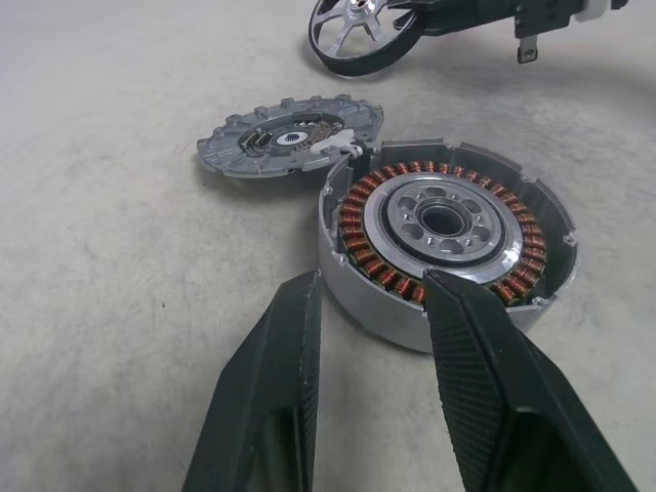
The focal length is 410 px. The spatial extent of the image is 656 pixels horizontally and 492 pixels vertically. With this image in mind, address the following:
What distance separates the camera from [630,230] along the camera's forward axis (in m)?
0.151

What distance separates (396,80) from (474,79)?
4.5 centimetres

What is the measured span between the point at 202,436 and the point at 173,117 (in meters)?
0.161

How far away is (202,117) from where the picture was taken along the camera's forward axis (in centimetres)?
18.4

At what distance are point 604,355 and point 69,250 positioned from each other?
169 mm

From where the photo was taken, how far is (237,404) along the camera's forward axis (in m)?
0.061

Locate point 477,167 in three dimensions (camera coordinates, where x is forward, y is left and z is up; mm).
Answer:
(146, -55, 30)

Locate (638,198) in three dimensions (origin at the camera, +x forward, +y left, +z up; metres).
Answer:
(0.164, -0.128, 0.021)

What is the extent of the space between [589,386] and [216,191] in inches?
5.30

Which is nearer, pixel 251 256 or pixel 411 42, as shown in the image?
pixel 251 256

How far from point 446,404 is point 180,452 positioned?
2.51 inches

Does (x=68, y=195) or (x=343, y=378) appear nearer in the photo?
(x=343, y=378)

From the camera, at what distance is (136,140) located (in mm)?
172

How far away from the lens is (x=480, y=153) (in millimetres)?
143

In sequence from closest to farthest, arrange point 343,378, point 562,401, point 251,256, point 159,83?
point 562,401, point 343,378, point 251,256, point 159,83

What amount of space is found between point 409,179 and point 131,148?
4.56 inches

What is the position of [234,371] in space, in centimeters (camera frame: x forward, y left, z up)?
(7.0, 1.6, -2.1)

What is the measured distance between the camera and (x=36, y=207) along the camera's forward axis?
145 mm

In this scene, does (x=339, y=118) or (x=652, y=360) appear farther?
(x=339, y=118)

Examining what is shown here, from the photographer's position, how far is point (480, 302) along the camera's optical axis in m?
0.085

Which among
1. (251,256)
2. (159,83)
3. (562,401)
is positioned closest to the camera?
(562,401)

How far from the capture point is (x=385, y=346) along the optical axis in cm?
11.1

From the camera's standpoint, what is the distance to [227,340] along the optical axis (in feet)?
0.371
